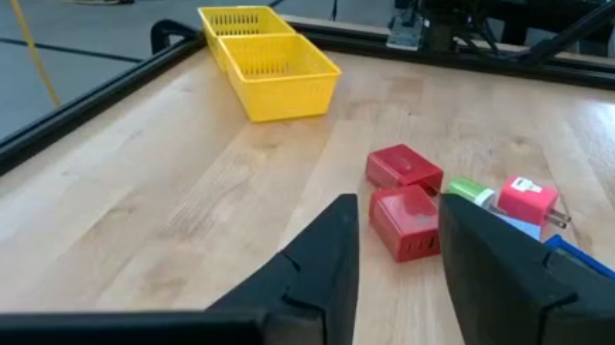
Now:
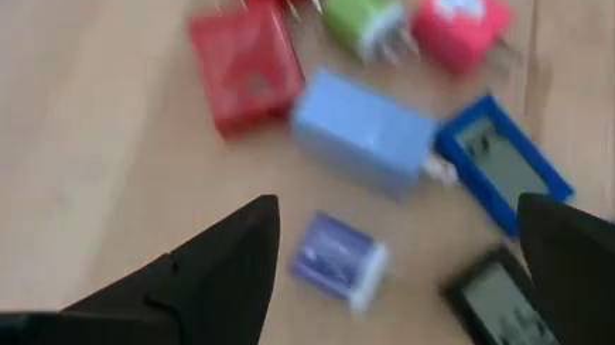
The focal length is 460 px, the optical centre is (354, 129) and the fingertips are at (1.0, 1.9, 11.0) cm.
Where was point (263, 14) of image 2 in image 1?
[415, 188]
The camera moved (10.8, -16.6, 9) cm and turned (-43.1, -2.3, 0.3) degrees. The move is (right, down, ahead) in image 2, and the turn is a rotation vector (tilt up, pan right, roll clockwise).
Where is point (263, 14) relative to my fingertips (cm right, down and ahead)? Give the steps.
Same point in image 1: (415, 188)
Lens distortion: small
Corrected for the turn = (415, 188) rotated by (43.1, 2.3, -0.3) degrees = (450, -204)
Shift in y = -204 - 14 = -218 px
Pixels from centre = -204 - 129 = -333 px
Depth = (focal length · move down - pixels from centre · move ahead) / shift = (460 · (-16.6) - (-333) · 9) / (-218) = (-7636 - (-2997)) / (-218) = -4639 / (-218) = 21.3 cm
Right of the camera = (x - centre x) · depth / focal length = (263 - 354) · 21.3 / 460 = -4.2 cm
Down from the camera = (y - centre y) · depth / focal length = (14 - 129) · 21.3 / 460 = -5.3 cm
Offset = (right, down, depth) - fingertips = (-4.2, -5.3, 21.3) - (1.0, 1.9, 11.0) = (-5.2, -7.2, 10.3) cm
Between the fingers? no
